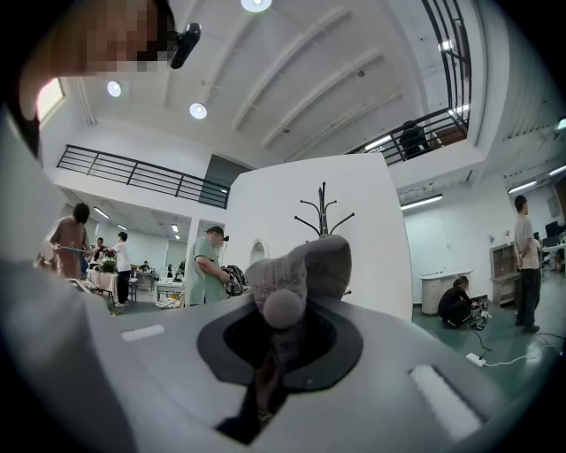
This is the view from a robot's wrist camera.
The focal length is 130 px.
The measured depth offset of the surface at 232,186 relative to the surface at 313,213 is 3.2 meters.
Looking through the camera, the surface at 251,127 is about 4.9 meters away.
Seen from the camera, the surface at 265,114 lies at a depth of 4.3 meters.
